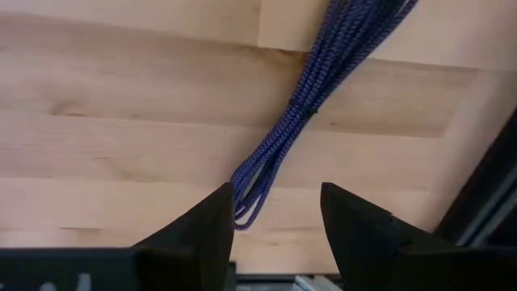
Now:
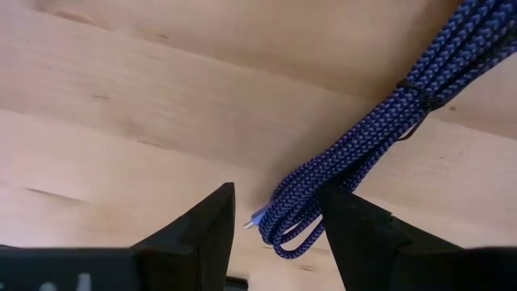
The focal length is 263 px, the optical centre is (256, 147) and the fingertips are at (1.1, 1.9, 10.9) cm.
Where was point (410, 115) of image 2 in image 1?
[298, 121]
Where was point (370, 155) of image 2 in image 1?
[279, 151]
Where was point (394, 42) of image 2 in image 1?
[271, 91]
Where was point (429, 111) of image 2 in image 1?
[309, 118]
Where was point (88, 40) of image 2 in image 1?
[88, 125]
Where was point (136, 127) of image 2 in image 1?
[130, 173]
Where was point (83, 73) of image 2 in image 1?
[88, 145]
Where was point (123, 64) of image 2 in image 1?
[114, 135]
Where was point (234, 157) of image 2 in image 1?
[197, 180]
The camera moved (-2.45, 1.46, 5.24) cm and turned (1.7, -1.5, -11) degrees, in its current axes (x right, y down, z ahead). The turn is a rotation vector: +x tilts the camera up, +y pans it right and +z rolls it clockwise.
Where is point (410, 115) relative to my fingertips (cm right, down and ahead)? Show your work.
Same point in image 1: (298, 121)
Lens distortion: small
With the camera's turn undone = (298, 121) rotated by (-1.7, 1.5, 11) degrees = (308, 138)
Parallax in x = 308 − 410 = -102 px
Pixels from centre = 308 − 256 = 52 px
Depth = (focal length × move right − pixels from centre × move ahead) ÷ parallax = (263 × (-2.45) − 52 × 5.24) ÷ (-102) = (-644.35 − 272.48) ÷ (-102) = -916.83 ÷ (-102) = 9.0 cm
Right of the camera = (x − centre x) × depth ÷ focal length = (410 − 256) × 9.0 ÷ 263 = 5.3 cm
Down from the camera = (y − centre y) × depth ÷ focal length = (115 − 147) × 9.0 ÷ 263 = -1.1 cm
Offset = (right, down, depth) − fingertips = (5.3, -1.1, 9.0) − (1.1, 1.9, 10.9) = (4.2, -3.0, -1.9) cm
Is that point where the fingertips would close? no
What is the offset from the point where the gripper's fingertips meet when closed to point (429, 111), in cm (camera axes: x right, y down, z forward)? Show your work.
Same point in image 1: (309, 118)
Lens distortion: small
With the camera's turn undone = (309, 118) rotated by (-1.7, 1.5, 11) degrees = (320, 137)
Parallax in x = 320 − 429 = -109 px
Pixels from centre = 320 − 256 = 64 px
Depth = (focal length × move right − pixels from centre × move ahead) ÷ parallax = (263 × (-2.45) − 64 × 5.24) ÷ (-109) = (-644.35 − 335.36) ÷ (-109) = -979.71 ÷ (-109) = 9.0 cm
Right of the camera = (x − centre x) × depth ÷ focal length = (429 − 256) × 9.0 ÷ 263 = 5.9 cm
Down from the camera = (y − centre y) × depth ÷ focal length = (111 − 147) × 9.0 ÷ 263 = -1.2 cm
Offset = (right, down, depth) − fingertips = (5.9, -1.2, 9.0) − (1.1, 1.9, 10.9) = (4.8, -3.1, -1.9) cm
Is that point where the fingertips would close? no
